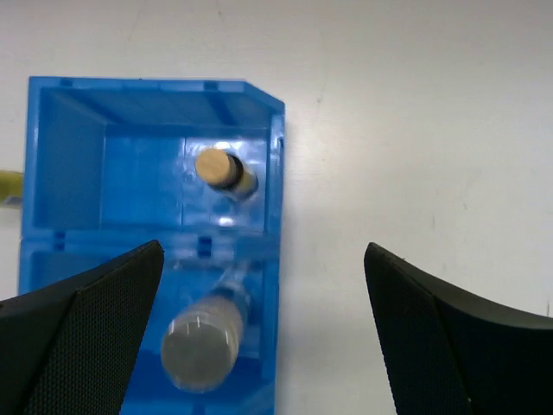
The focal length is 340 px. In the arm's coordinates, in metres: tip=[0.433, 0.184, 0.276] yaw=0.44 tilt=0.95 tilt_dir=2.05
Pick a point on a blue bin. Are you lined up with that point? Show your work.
Blue bin: at (114, 144)
Going straight down, the gripper lands at: (280, 240)
Error right in the image ≈ -0.207 m
Error up in the image ≈ 0.113 m
Image right, in the arm's axes = (cos(yaw), sin(yaw)) = (cos(0.44), sin(0.44)) = (0.905, 0.426)
Image up, in the arm's axes = (-sin(yaw), cos(yaw)) = (-0.426, 0.905)
Move = error right · image right + error up · image up = -0.207 · (0.905, 0.426) + 0.113 · (-0.426, 0.905) = (-0.235, 0.014) m
Goal = tip + move = (0.433, 0.184) + (-0.235, 0.014) = (0.198, 0.198) m
Distance to move = √((-0.235)² + 0.014²) = 0.235 m
Lined up (within 0.02 m)? 0.235 ≥ 0.02, so no
